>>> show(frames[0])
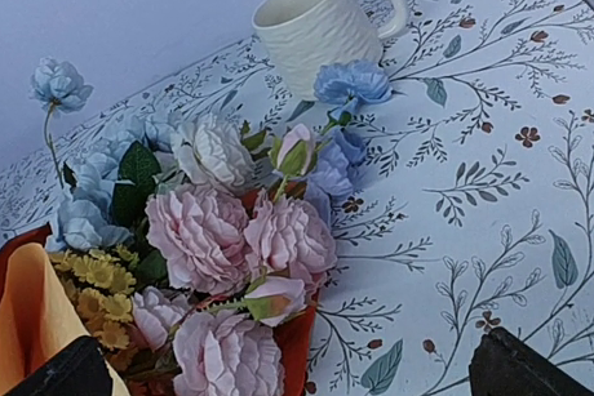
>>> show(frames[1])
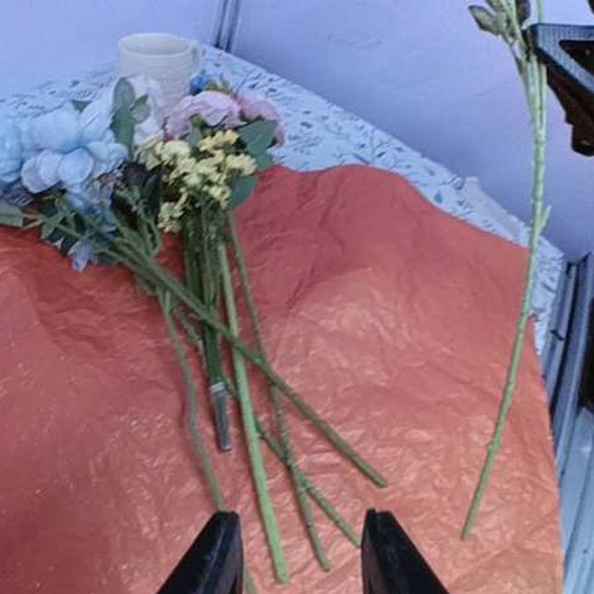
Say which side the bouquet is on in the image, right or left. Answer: Left.
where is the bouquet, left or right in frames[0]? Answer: Left.
